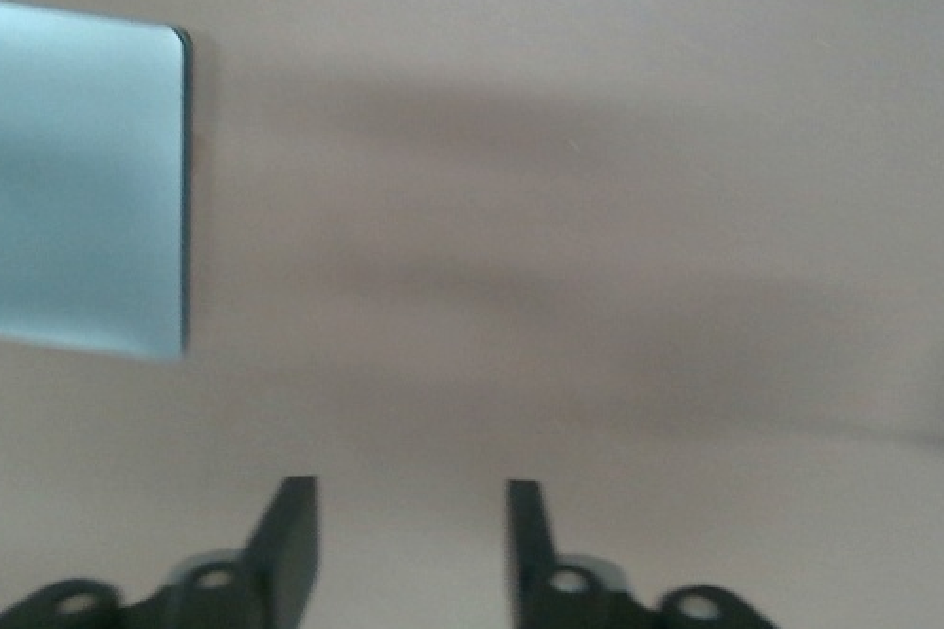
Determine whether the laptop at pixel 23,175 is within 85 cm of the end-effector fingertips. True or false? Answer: True
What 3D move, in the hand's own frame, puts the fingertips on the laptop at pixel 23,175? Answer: 25.2 cm left, 7.5 cm up and 28.9 cm forward
